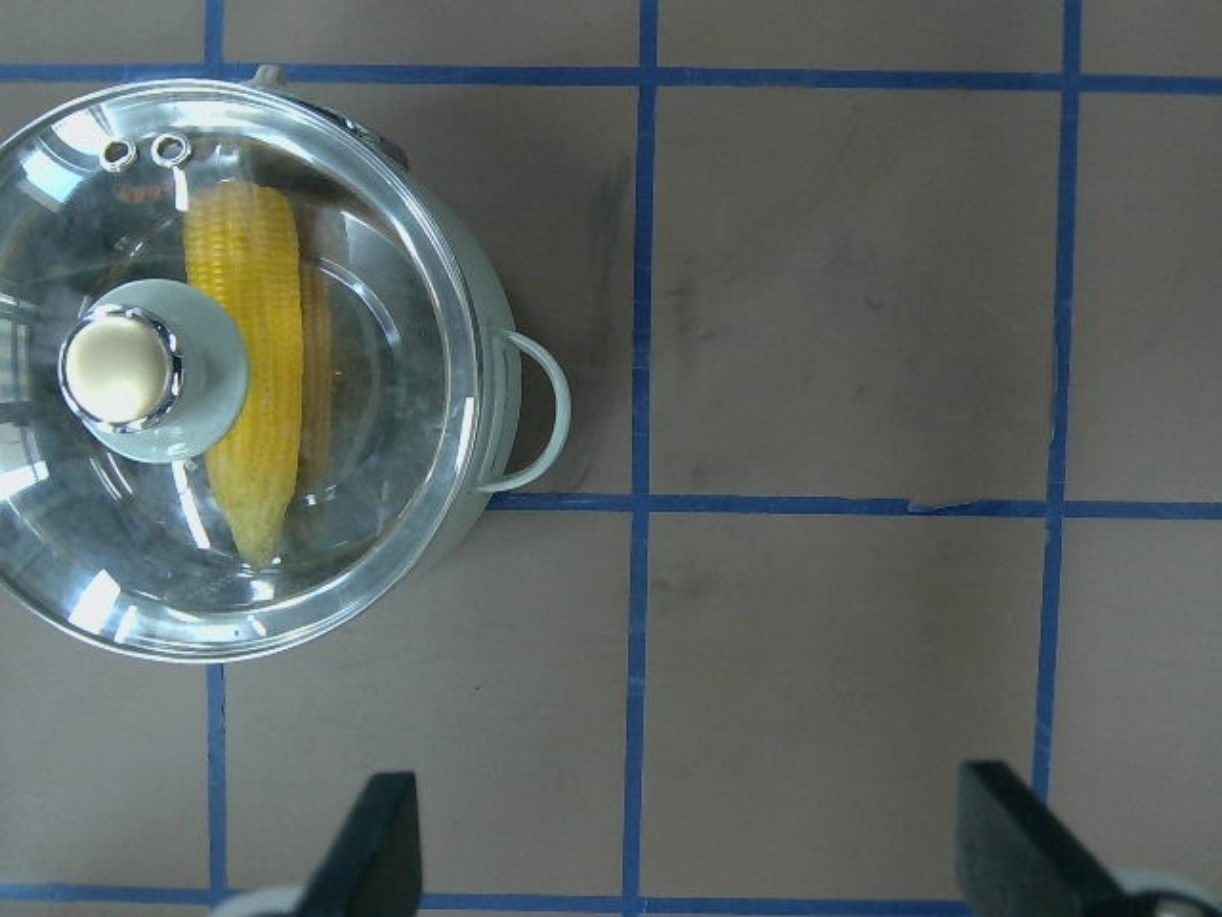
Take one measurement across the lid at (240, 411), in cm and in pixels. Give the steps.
Real span ~ 23.9 cm
Endpoints: (240, 86), (240, 656)
Span in pixels = 656 - 86 = 570 px
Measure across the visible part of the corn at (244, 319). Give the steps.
Real span ~ 17.7 cm
Endpoints: (237, 181), (258, 565)
Span in pixels = sqrt((258 - 237)**2 + (565 - 181)**2) = 385 px
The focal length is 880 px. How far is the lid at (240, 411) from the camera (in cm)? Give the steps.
Distance from the camera = focal length * real span / span in pixels = 880 * 23.9 / 570 = 36.9 cm
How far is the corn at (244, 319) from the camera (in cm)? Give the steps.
Distance from the camera = focal length * real span / span in pixels = 880 * 17.7 / 385 = 40.5 cm
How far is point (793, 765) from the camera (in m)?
0.516
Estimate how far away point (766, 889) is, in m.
0.521
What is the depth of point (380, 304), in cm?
42.1
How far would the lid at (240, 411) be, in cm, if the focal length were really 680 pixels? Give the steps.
Distance from the camera = focal length * real span / span in pixels = 680 * 23.9 / 570 = 28.5 cm
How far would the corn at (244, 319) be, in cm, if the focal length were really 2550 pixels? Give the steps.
Distance from the camera = focal length * real span / span in pixels = 2550 * 17.7 / 385 = 117.2 cm
